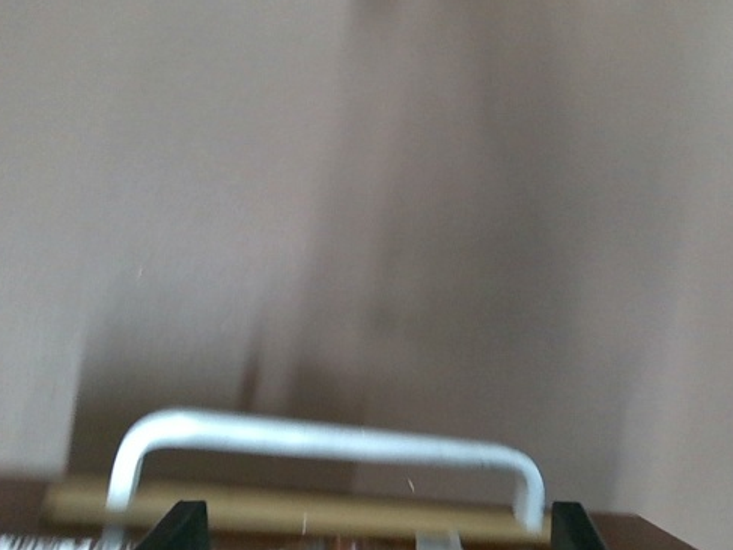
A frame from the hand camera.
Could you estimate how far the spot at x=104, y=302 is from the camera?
That's 35.8 centimetres.
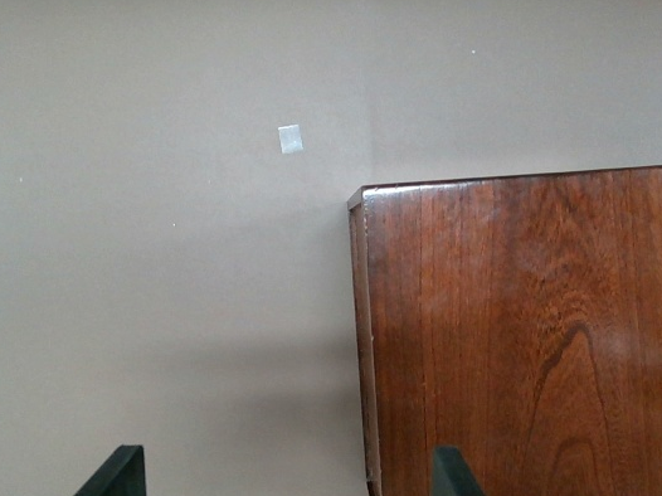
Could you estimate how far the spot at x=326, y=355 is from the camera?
That's 57.3 centimetres.
